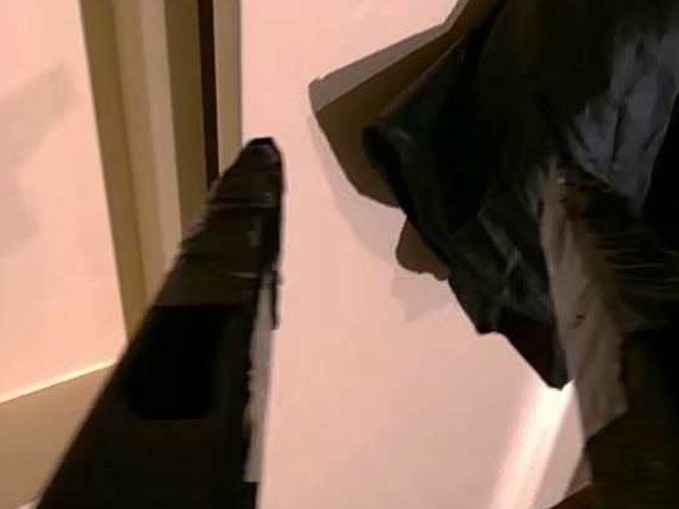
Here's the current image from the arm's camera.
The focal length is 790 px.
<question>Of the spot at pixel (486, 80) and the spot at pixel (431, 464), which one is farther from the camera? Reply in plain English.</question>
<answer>The spot at pixel (431, 464), I'd say.</answer>
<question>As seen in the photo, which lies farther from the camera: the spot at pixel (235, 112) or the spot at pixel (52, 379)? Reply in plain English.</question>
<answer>I'd go with the spot at pixel (52, 379).</answer>
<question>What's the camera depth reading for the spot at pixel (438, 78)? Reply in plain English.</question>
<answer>Estimated at 235 millimeters.</answer>
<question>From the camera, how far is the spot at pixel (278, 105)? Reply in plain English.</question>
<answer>That's 230 millimeters.</answer>
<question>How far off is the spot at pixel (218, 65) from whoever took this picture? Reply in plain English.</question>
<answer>The camera is 218 millimeters from the spot at pixel (218, 65).</answer>
